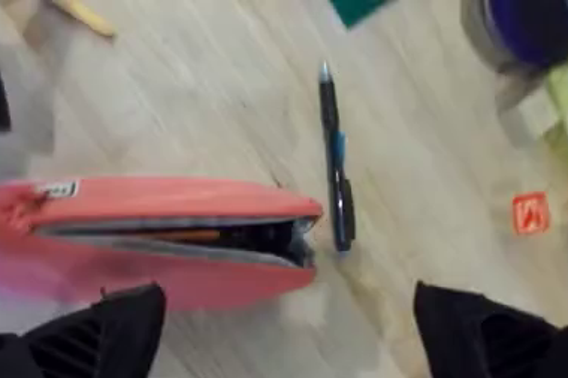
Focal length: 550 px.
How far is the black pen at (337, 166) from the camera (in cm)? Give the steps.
Physical size ≈ 14.0 cm
Endpoints: (328, 66), (346, 252)
Size in the image = sqrt((346 - 328)^2 + (252 - 66)^2) = 187 px
Depth = focal length * physical size / size in the image = 550 * 14.0 / 187 = 41.2 cm
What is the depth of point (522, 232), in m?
0.424
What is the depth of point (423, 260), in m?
0.440
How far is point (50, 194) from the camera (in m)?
0.317
